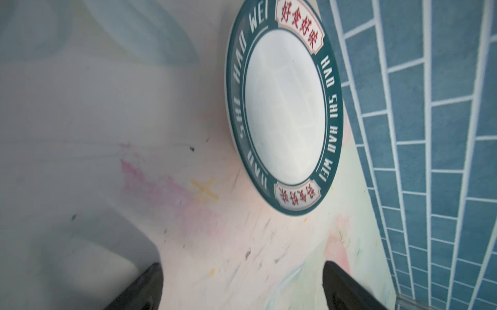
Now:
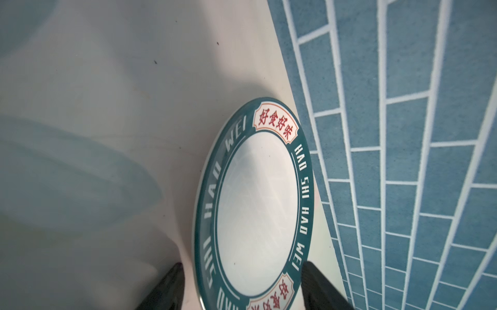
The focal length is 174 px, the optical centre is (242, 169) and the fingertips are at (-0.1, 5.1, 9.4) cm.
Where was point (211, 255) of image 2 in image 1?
[241, 117]
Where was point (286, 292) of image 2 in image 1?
[313, 194]
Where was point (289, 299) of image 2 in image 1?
[315, 199]
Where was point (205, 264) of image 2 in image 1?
[236, 116]
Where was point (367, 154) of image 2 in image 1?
[408, 72]
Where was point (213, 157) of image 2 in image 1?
[238, 23]
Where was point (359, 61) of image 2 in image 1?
out of view
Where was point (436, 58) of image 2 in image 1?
out of view
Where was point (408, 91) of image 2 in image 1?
out of view
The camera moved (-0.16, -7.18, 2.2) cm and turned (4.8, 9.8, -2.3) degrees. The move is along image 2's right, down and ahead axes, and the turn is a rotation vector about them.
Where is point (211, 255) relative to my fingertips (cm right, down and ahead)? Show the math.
Match in image 1: (241, 117)
Lens distortion: small
Without the rotation = (241, 117) rotated by (-4.8, -9.8, 2.3) degrees = (213, 131)
Shift in y = 131 − 255 = -124 px
Pixels from centre = 131 − 169 = -38 px
Depth = (focal length × move down − pixels from centre × move ahead) / shift = (174 × (-7.18) − (-38) × 2.2) / (-124) = (-1249.32 − (-83.6)) / (-124) = -1165.72 / (-124) = 9.4 cm
Right of the camera ≈ -1.6 cm
Down from the camera ≈ 4.3 cm
Offset = (right, down, depth) − fingertips = (-1.6, 4.3, 9.4) − (-0.1, 5.1, 9.4) = (-1.5, -0.8, 0.0) cm
Between the fingers? yes
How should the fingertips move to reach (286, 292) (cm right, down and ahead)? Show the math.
Match in image 1: (313, 194)
Lens distortion: small
Without the rotation = (313, 194) rotated by (-4.8, -9.8, 2.3) degrees = (280, 210)
Shift in y = 210 − 292 = -82 px
Pixels from centre = 210 − 169 = 41 px
Depth = (focal length × move down − pixels from centre × move ahead) / shift = (174 × (-7.18) − 41 × 2.2) / (-82) = (-1249.32 − 90.2) / (-82) = -1339.52 / (-82) = 16.3 cm
Right of the camera ≈ 4.2 cm
Down from the camera ≈ 10.8 cm
Offset = (right, down, depth) − fingertips = (4.2, 10.8, 16.3) − (-0.1, 5.1, 9.4) = (4.3, 5.7, 6.9) cm
Between the fingers? no
